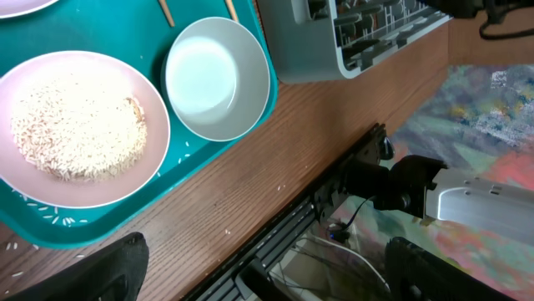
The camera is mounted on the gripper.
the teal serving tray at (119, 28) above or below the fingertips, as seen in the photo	above
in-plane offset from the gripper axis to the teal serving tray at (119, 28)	left: 13.5 centimetres / up: 6.4 centimetres
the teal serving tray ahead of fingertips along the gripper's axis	19.8 centimetres
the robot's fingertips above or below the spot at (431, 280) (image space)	above
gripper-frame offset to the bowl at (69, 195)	left: 16.1 centimetres / down: 5.6 centimetres / forward: 10.9 centimetres
